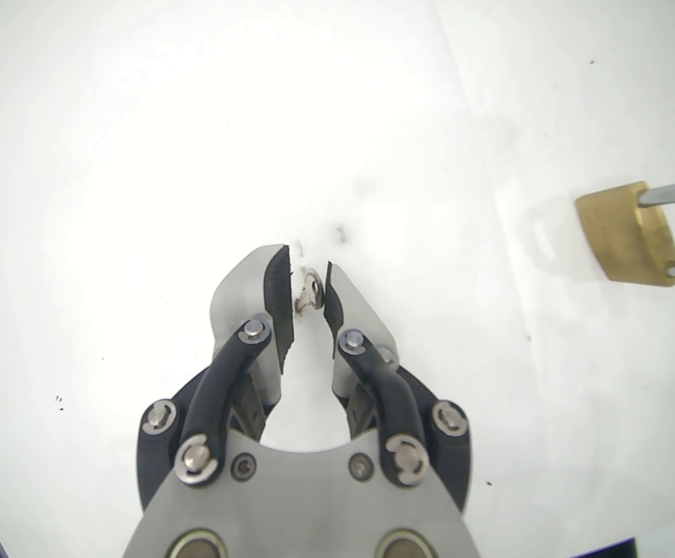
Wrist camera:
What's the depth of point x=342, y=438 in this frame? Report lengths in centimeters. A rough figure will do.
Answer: 16
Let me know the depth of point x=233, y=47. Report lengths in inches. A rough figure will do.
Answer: 6
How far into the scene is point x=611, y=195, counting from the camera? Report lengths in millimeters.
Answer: 122
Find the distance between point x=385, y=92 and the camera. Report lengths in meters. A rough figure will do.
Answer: 0.14
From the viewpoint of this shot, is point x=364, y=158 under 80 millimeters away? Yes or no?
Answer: no
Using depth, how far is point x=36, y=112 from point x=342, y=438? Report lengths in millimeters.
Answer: 293
